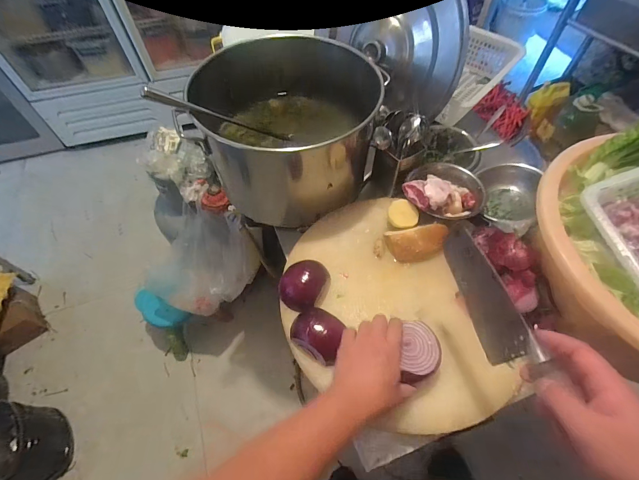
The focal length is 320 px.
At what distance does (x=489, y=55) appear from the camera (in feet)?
2.422

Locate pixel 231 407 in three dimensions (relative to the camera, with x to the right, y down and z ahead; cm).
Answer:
(-33.6, 63.9, 123.9)

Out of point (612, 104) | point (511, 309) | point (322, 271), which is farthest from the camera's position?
point (612, 104)

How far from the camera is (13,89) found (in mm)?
1736

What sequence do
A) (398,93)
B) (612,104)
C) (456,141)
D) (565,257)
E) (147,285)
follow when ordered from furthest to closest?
(612,104)
(147,285)
(456,141)
(398,93)
(565,257)

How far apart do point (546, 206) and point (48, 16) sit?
7.809 feet

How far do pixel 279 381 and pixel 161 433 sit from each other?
0.452 metres

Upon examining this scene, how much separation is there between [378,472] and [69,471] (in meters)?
1.035

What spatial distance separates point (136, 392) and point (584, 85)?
2.780m

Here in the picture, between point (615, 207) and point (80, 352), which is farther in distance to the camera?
point (80, 352)

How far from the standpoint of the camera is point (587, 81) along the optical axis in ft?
6.184

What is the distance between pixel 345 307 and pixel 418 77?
17.58 inches

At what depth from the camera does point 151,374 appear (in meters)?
1.237

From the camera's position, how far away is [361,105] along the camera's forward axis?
2.186 ft

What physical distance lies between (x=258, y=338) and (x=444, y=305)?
0.948 meters

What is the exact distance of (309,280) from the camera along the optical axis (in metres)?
0.525

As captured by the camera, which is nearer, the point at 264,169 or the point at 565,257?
the point at 565,257

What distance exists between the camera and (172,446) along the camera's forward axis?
116.9 centimetres

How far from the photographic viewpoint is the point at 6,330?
1.252 meters

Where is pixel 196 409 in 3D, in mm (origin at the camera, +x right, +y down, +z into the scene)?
(-458, 632, 1209)

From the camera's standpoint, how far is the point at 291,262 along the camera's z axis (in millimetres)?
573

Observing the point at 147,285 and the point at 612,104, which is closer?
the point at 147,285

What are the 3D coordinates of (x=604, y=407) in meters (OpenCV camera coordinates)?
(0.222, 0.130, 0.253)
